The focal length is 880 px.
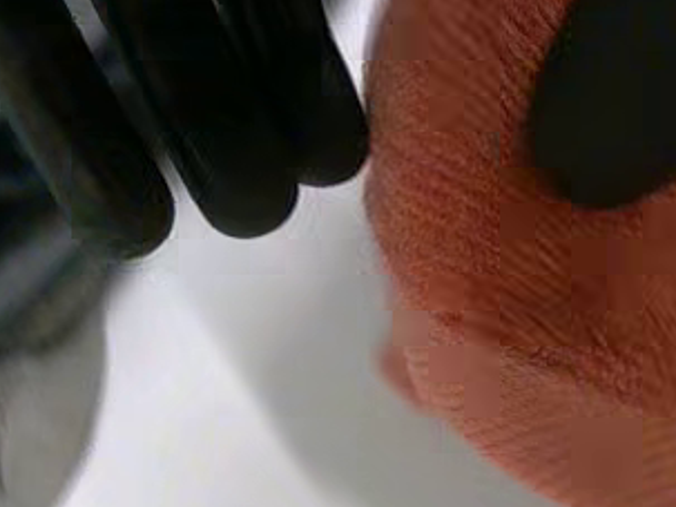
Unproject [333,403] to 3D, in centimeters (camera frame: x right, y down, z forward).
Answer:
(-0.1, 3.7, 21.6)

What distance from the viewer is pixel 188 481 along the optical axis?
0.733 ft

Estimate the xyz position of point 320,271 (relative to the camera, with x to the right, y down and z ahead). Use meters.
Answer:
(-0.004, 0.004, 0.224)

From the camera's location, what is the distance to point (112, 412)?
0.780ft

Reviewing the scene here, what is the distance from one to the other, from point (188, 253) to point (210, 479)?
0.065 metres

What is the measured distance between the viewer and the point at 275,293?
228 millimetres

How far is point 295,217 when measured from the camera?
0.781ft

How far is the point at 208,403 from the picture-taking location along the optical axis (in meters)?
0.229

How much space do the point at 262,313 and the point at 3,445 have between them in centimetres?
7.7

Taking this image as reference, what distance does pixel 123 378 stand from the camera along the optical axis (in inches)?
9.49

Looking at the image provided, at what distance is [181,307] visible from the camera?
24.3cm

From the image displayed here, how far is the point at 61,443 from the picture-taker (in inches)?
9.22

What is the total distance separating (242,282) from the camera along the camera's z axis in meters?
0.236

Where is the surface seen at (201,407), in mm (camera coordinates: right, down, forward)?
(-35, 40, 229)
